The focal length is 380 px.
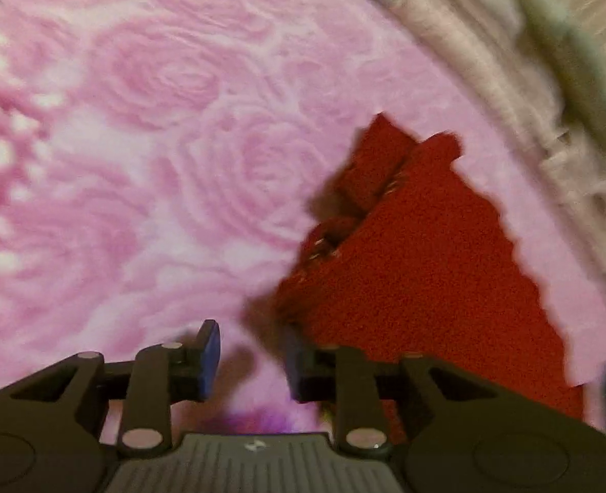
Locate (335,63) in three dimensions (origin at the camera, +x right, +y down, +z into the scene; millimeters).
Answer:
(37, -188, 363)

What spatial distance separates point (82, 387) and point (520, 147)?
2.520 ft

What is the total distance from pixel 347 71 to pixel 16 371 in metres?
0.389

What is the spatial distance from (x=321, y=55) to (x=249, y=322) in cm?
29.0

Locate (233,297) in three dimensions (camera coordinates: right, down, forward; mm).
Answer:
(-35, 25, 187)

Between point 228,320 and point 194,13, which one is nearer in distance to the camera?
point 228,320

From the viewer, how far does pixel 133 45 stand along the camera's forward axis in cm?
21.0

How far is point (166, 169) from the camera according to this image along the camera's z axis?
0.628 feet

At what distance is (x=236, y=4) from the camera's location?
306mm

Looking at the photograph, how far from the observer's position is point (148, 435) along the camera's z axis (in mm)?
60

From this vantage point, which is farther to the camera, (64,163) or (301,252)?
(301,252)

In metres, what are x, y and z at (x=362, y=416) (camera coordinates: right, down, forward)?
(0.013, 0.034, 0.070)

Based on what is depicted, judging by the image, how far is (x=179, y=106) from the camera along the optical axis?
0.214 metres

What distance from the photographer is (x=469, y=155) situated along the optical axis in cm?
50.3

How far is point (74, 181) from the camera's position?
156 mm

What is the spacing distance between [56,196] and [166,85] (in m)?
0.107

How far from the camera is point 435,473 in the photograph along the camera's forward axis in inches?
2.04

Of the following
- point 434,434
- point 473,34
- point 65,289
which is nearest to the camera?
point 434,434

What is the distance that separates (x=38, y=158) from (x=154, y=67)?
105 mm

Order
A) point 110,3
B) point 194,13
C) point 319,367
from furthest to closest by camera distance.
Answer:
point 194,13 > point 110,3 > point 319,367

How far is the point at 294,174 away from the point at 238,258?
0.082 m

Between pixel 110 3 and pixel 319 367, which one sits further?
pixel 110 3

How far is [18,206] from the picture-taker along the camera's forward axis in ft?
0.443
